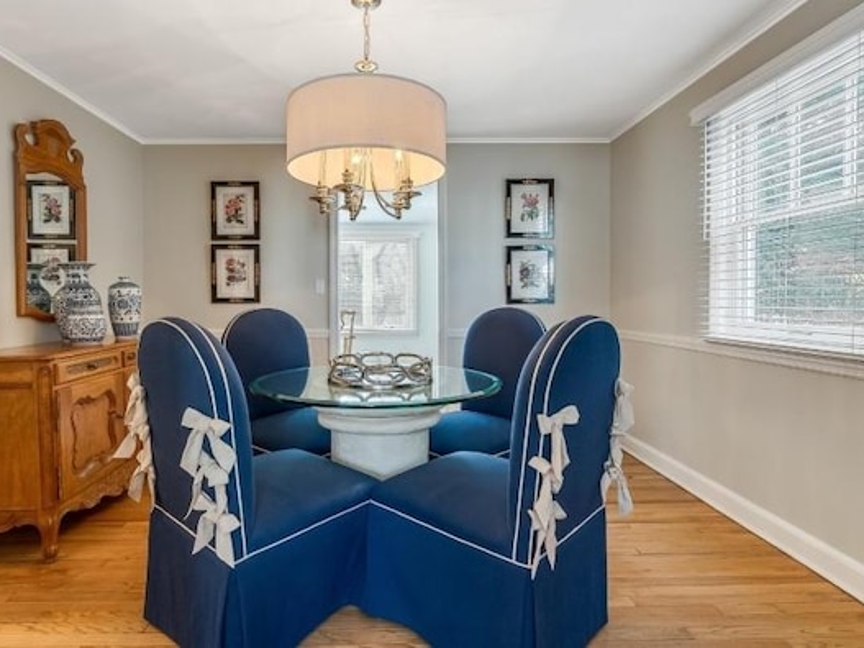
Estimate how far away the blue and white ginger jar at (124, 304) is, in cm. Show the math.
Edges: (124, 276), (124, 338)
True span ≈ 34.0 cm
Span in pixels = 338 - 276 = 62 px
Focal length ≈ 540 px
Depth = focal length · true span / span in pixels = 540 · 34.0 / 62 = 296.1 cm
